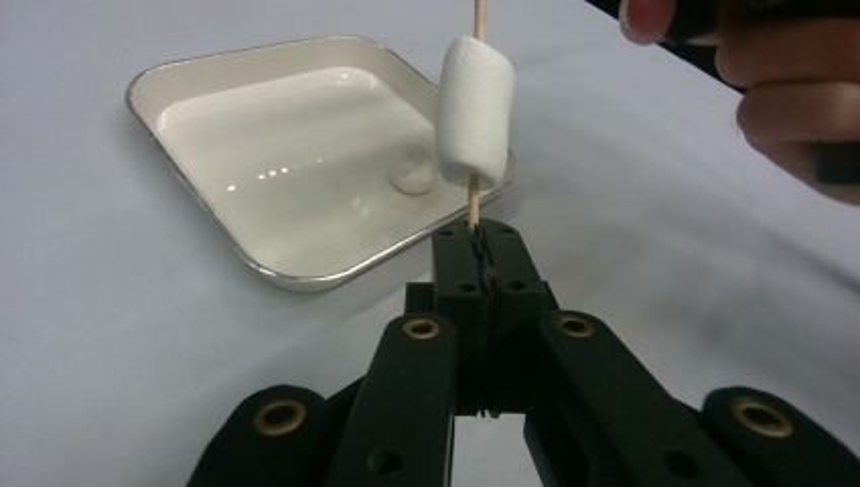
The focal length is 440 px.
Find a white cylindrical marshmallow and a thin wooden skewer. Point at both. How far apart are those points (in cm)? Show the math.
White cylindrical marshmallow: pixel (475, 90), depth: about 10.7 cm
Thin wooden skewer: pixel (473, 181), depth: about 11.4 cm
Offset across the image: about 2.1 cm
Depth offset = 11.4 - 10.7 = 0.7 cm
Total distance = sqrt(offset across the image^2 + depth offset^2) = sqrt(2.1^2 + 0.7^2) = 2.2 cm
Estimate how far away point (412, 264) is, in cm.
19.8
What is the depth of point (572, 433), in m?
0.06
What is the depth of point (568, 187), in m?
0.26
